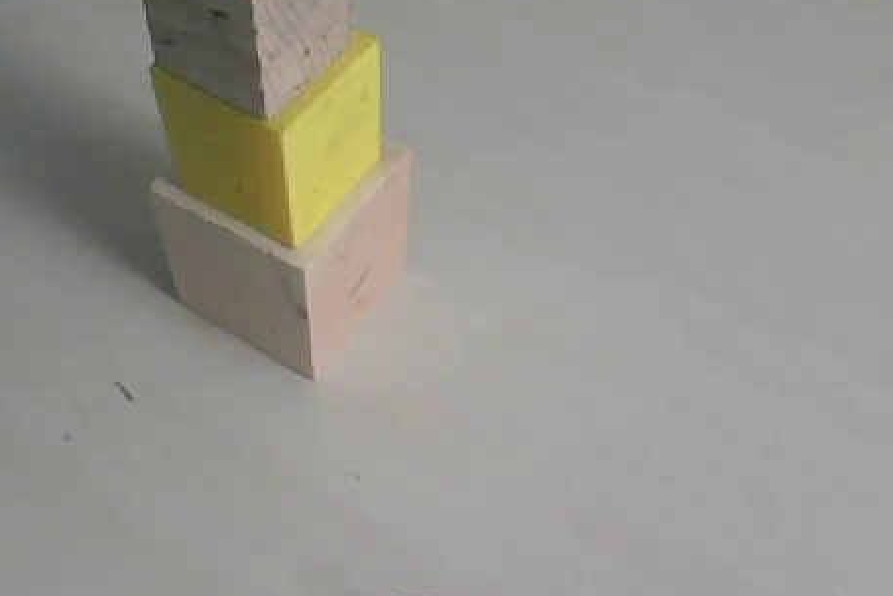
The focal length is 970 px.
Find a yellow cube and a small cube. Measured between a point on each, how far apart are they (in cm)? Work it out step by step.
Yellow cube: pixel (278, 170), depth ≈ 34.6 cm
Small cube: pixel (246, 36), depth ≈ 30.5 cm
Offset across the image ≈ 3.2 cm
Depth offset = 34.6 - 30.5 = 4.1 cm
Distance = sqrt(offset across the image^2 + depth offset^2) = sqrt(3.2^2 + 4.1^2) = 5.2 cm
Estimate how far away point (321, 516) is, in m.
0.409
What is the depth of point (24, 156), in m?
0.516
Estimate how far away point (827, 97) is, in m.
0.539
